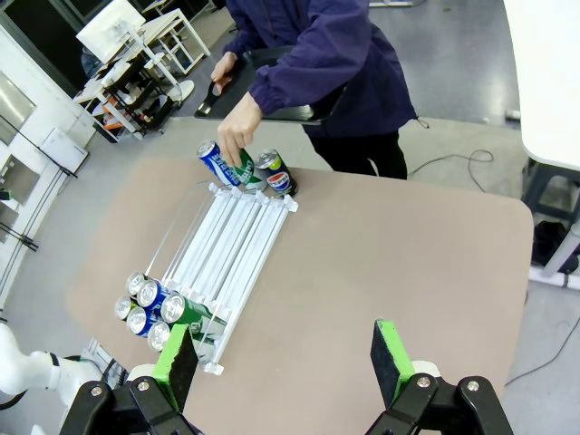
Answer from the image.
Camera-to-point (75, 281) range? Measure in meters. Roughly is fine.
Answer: 0.9
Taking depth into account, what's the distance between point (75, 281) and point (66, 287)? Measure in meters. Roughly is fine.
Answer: 2.1
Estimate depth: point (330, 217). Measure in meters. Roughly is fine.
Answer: 0.6
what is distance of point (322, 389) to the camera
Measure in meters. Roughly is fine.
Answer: 0.5
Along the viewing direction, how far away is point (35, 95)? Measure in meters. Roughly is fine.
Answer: 3.0
